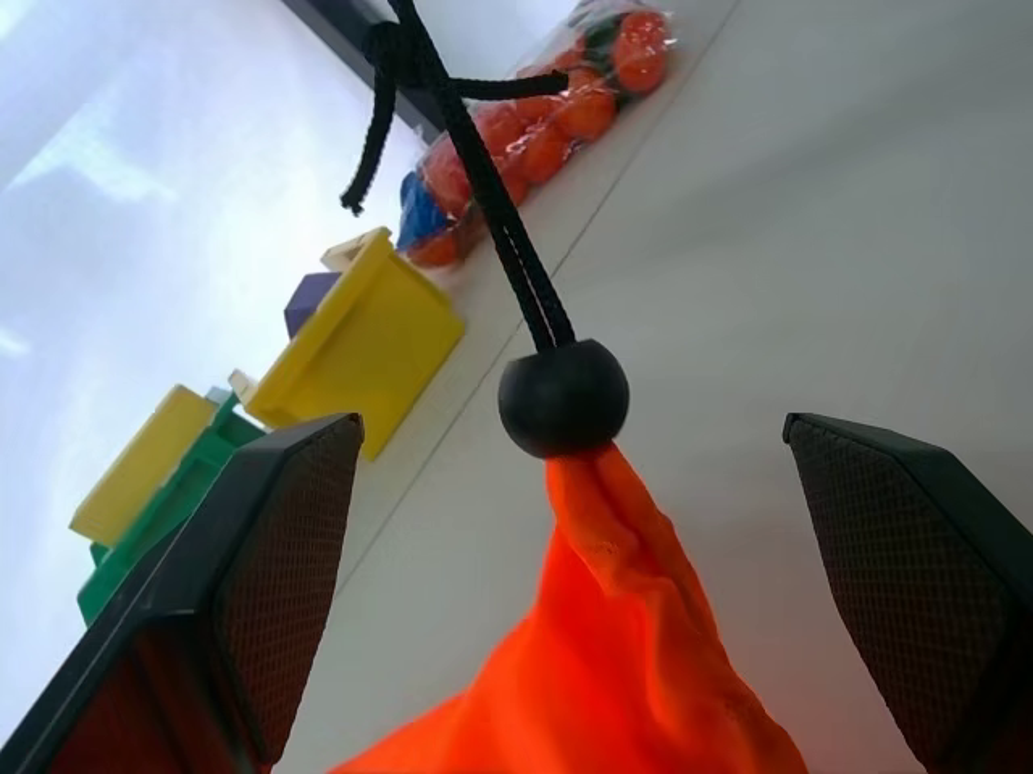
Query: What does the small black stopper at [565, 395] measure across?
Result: That'd be about 2.0 centimeters.
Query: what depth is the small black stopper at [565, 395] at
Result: 9.5 centimeters.
